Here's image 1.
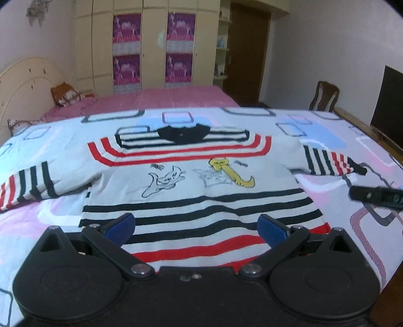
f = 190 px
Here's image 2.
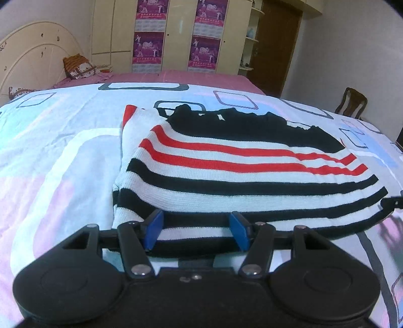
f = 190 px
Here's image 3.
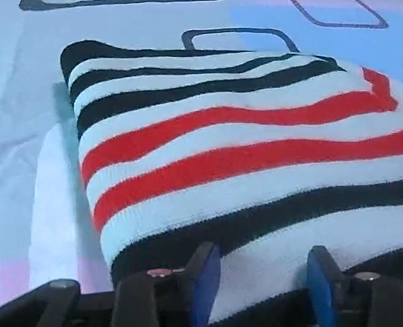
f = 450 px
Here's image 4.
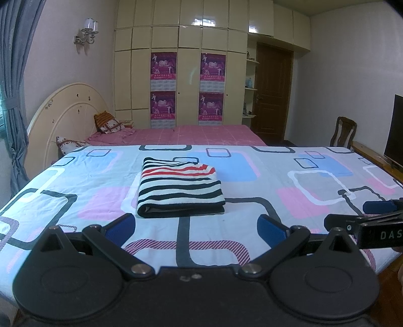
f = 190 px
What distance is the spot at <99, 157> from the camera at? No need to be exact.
0.73m

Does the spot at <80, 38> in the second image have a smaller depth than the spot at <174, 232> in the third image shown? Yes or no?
No

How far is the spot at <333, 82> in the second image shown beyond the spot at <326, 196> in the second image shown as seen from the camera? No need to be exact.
1.76m

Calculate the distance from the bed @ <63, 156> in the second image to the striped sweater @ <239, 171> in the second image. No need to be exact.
0.22m

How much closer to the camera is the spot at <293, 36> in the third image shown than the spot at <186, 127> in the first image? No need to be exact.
0.16m

